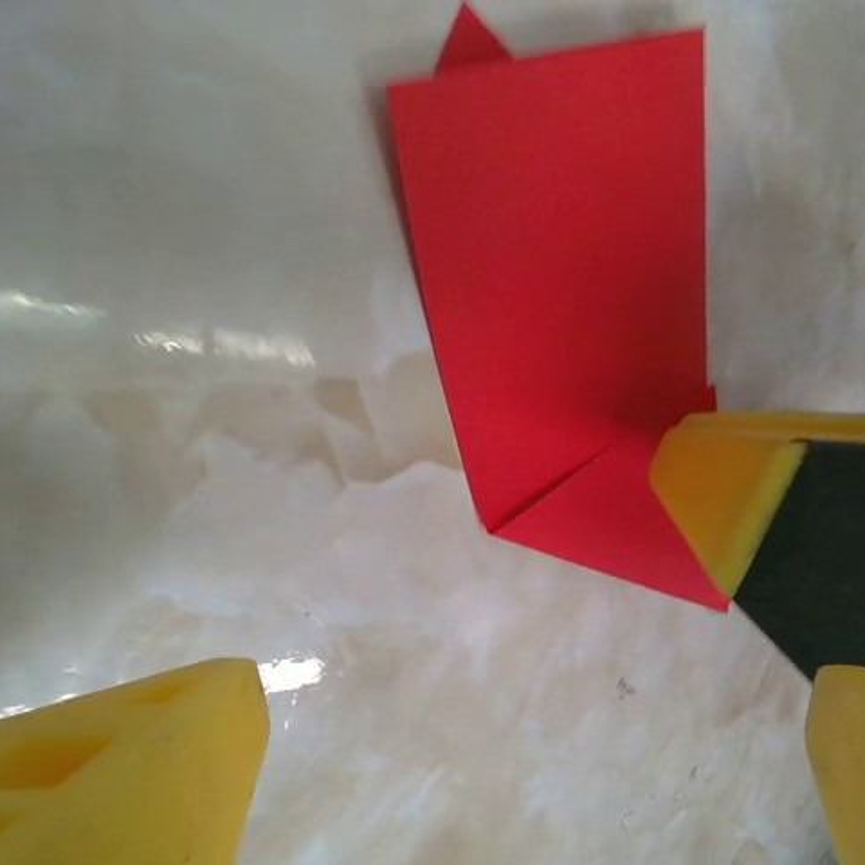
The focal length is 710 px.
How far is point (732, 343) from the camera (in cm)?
23.0
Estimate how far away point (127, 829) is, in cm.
6.5
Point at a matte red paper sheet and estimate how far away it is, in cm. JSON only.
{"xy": [554, 166], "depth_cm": 15.4}
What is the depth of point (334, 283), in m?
0.12
